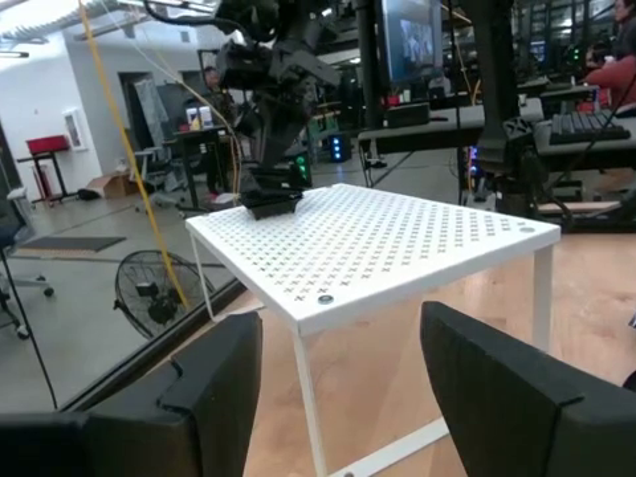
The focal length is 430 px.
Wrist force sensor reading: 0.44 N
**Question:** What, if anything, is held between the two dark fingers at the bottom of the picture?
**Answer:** Nothing is held between the fingers.

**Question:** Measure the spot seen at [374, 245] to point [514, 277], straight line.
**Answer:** 12.3 inches

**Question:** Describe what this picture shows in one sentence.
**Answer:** A robot's open gripper faces a white perforated table in a busy workshop, with another dark robot arm reaching over the table and desks and equipment behind it.

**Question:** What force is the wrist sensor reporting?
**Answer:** The wrist sensor is reporting 0.44 N.

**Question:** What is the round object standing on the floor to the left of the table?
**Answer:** It is a black fan.

